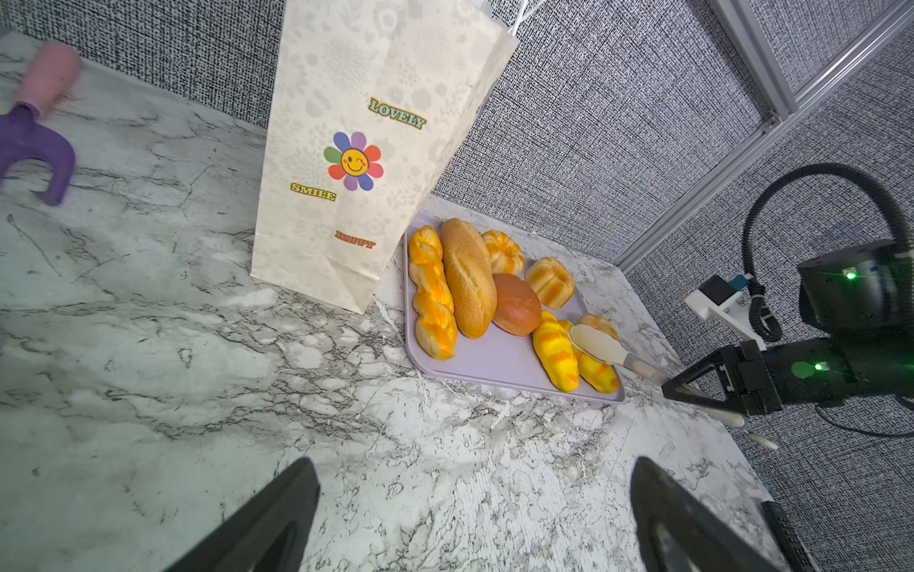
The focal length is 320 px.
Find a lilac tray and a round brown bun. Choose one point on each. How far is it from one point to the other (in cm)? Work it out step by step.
Lilac tray: at (496, 360), depth ~ 41.6 cm
Round brown bun: at (519, 308), depth ~ 45.0 cm
Offset across the image ~ 7.0 cm
Depth offset = 45.0 - 41.6 = 3.4 cm
Total distance = sqrt(offset across the image**2 + depth offset**2) = sqrt(7.0**2 + 3.4**2) = 7.8 cm
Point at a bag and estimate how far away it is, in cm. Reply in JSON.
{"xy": [388, 72], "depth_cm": 20.2}
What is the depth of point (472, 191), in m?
0.67
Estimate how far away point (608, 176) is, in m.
0.74
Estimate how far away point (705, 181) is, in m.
0.82
